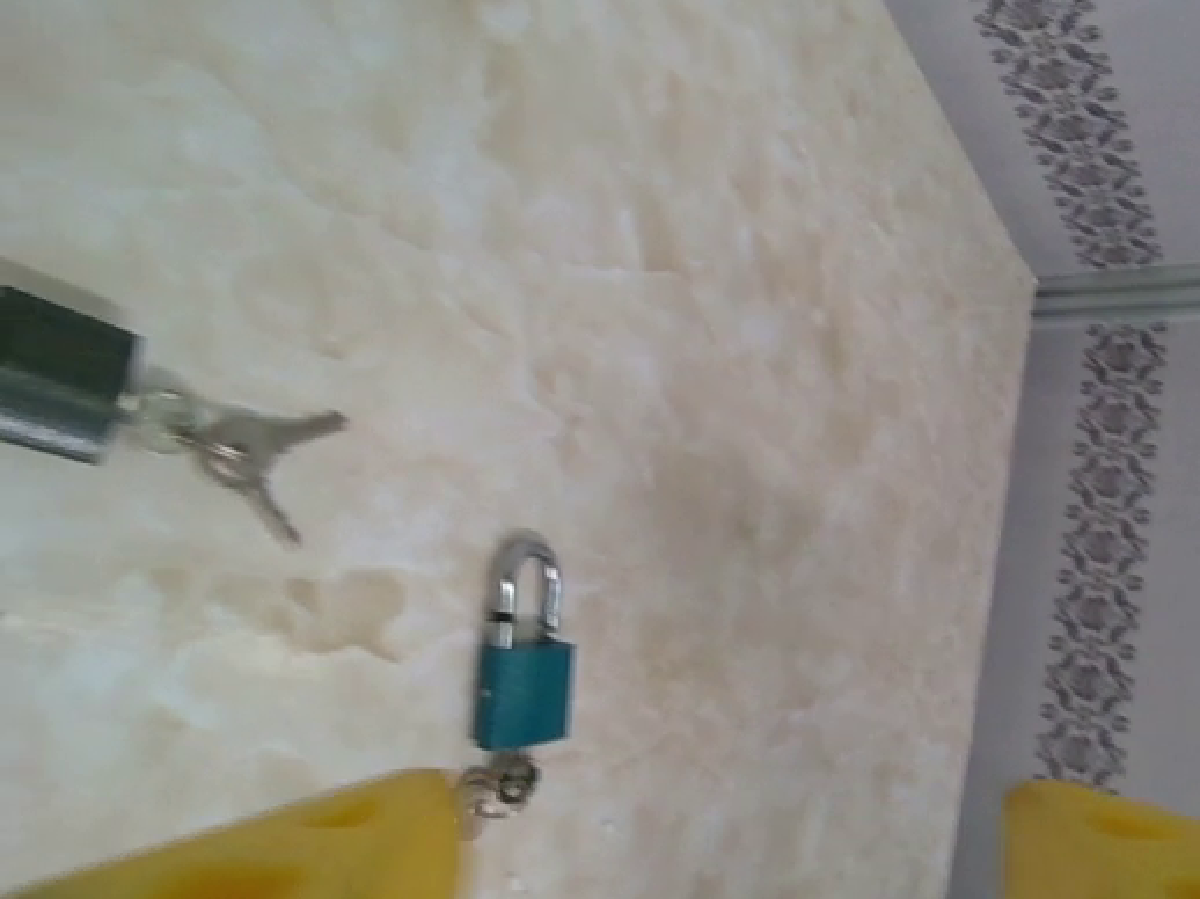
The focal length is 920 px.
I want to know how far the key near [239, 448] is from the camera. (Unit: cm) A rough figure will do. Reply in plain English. The camera sees the key near [239, 448] at a depth of 24 cm.
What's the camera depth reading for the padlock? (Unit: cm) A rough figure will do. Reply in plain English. In camera coordinates, the padlock has a depth of 31 cm.
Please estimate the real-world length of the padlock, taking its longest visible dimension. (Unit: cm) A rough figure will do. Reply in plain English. In the real world, the longest dimension of the padlock is about 8 cm.
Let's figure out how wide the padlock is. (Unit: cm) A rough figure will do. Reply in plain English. Edge to edge, the padlock spans 3 cm.
